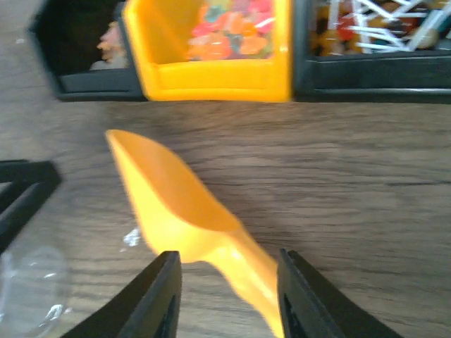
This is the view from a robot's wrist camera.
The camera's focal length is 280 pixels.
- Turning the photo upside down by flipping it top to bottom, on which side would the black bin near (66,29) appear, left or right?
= left
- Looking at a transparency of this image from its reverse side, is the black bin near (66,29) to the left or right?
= right
